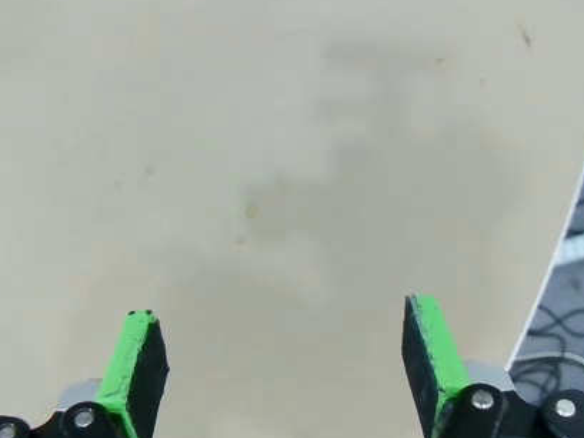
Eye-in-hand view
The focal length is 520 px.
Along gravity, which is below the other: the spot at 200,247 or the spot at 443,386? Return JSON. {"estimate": "spot at 200,247"}
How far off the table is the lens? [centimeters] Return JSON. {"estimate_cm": 34.3}
